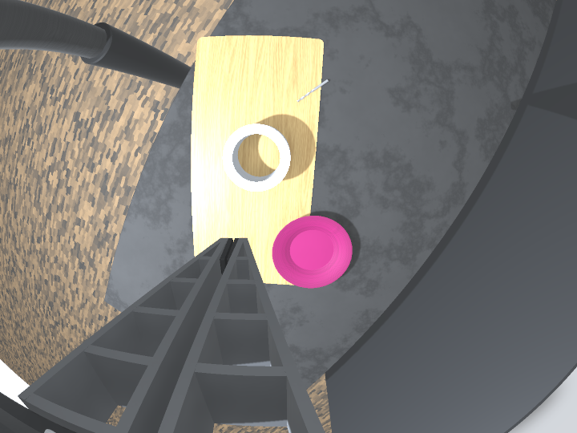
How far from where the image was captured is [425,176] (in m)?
0.477

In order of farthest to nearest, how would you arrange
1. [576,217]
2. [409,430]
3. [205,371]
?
[409,430], [576,217], [205,371]

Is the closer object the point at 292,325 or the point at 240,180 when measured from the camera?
the point at 240,180

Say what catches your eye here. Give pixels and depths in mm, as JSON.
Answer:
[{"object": "plate", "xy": [312, 252], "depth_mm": 520}]

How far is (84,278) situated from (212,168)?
173.1 centimetres

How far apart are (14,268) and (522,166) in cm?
318.4

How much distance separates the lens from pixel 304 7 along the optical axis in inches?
15.16

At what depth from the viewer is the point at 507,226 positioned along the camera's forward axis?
1.528ft

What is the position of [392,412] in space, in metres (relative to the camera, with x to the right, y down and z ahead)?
(0.232, 0.438, 0.481)

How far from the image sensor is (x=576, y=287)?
0.257m

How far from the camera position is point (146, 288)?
0.560 metres

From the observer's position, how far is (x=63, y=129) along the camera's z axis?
1212 millimetres

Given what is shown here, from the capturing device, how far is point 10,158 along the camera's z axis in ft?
4.100

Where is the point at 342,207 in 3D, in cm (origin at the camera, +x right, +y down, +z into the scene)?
(9.8, -1.7, 49.8)

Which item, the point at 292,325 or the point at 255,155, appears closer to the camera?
the point at 255,155

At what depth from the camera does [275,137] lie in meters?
0.413

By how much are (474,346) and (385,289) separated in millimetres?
229

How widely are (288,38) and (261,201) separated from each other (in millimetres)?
295
